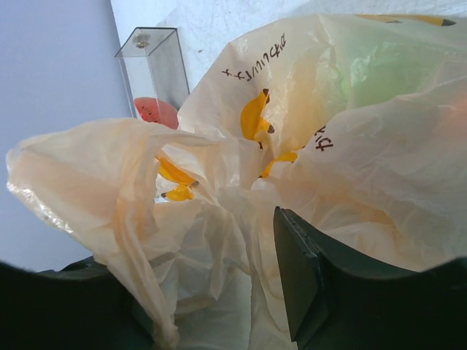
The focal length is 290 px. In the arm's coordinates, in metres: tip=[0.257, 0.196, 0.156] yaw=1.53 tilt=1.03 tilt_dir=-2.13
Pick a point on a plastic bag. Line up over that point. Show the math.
Plastic bag: at (349, 102)
Going straight down, the gripper lands at: (304, 182)
Error right in the image ~ 0.004 m
Error up in the image ~ 0.048 m
Image right, in the arm's axes = (cos(yaw), sin(yaw)) = (cos(1.53), sin(1.53)) = (0.041, 0.999)
Image up, in the arm's axes = (-sin(yaw), cos(yaw)) = (-0.999, 0.041)
Move = error right * image right + error up * image up = 0.004 * (0.041, 0.999) + 0.048 * (-0.999, 0.041) = (-0.048, 0.006) m
Target = tip + move = (0.257, 0.196) + (-0.048, 0.006) = (0.209, 0.202) m
Length of the move = sqrt((-0.048)**2 + 0.006**2) = 0.048 m
Lined up already (within 0.02 m)? 0.048 >= 0.02, so no
